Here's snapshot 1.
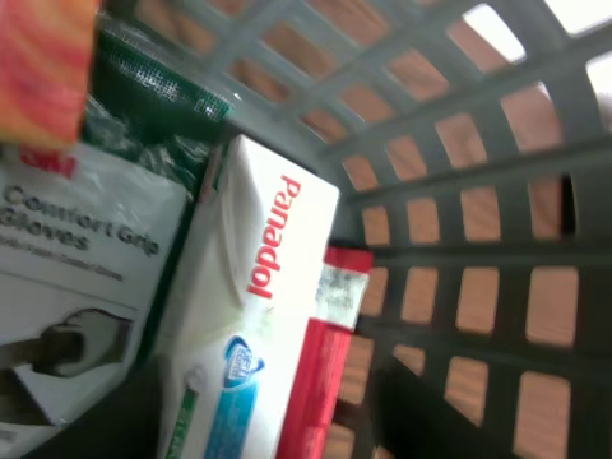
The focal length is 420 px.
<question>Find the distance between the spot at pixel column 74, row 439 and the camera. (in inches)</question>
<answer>The depth is 2.2 inches.</answer>
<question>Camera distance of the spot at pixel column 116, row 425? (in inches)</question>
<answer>The spot at pixel column 116, row 425 sits about 2.5 inches away.</answer>
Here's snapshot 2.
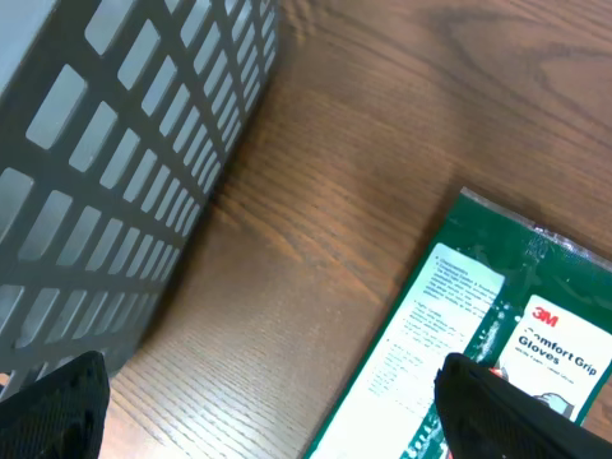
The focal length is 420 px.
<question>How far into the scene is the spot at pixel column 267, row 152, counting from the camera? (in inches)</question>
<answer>That's 14.5 inches.</answer>
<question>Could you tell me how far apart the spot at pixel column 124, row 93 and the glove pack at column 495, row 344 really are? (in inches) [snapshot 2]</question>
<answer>~10.7 inches</answer>
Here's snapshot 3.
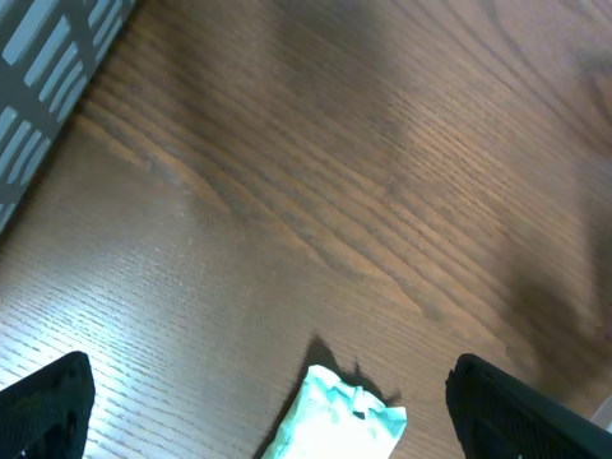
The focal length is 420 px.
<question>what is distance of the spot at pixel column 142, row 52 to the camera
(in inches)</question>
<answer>Roughly 10.1 inches.</answer>
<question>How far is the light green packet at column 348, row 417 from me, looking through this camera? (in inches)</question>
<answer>Roughly 10.7 inches.</answer>
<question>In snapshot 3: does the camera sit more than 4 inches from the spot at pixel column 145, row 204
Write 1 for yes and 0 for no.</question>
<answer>1</answer>
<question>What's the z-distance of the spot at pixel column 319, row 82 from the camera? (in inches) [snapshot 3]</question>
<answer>That's 11.5 inches.</answer>
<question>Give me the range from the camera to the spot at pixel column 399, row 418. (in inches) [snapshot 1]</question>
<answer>2.9 inches from the camera.</answer>
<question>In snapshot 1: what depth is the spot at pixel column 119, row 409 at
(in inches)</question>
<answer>2.6 inches or so.</answer>
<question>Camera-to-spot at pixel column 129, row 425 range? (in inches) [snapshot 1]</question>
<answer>About 2.7 inches.</answer>
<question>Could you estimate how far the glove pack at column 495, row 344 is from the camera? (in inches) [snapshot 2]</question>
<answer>Somewhere near 11.4 inches.</answer>
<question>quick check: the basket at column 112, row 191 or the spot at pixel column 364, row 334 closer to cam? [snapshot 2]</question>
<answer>The basket at column 112, row 191 is closer to the camera.</answer>
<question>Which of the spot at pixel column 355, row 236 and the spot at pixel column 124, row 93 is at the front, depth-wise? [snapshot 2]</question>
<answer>The spot at pixel column 124, row 93 is closer.</answer>
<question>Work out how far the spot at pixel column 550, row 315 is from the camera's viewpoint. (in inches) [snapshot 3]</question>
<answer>Approximately 13.9 inches.</answer>
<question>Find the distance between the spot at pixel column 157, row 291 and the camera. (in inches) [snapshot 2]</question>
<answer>Depth: 12.6 inches.</answer>
